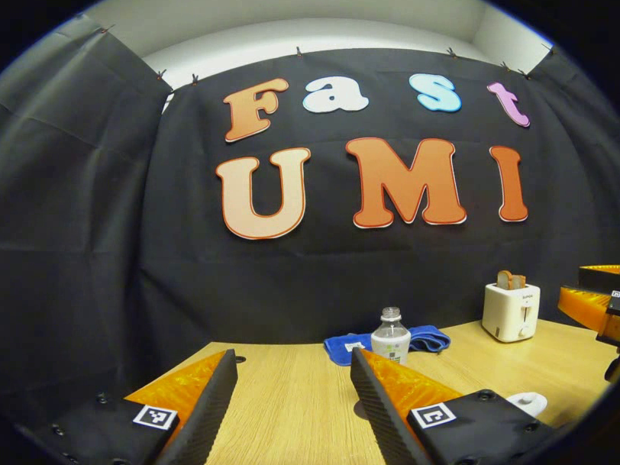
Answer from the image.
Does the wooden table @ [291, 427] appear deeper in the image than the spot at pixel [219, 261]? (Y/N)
N
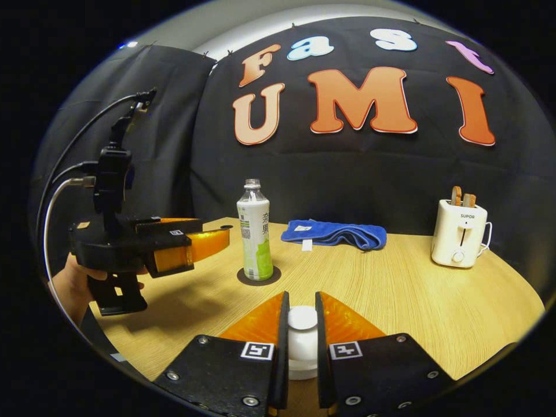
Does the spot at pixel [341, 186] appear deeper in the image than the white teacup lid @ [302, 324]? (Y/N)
Y
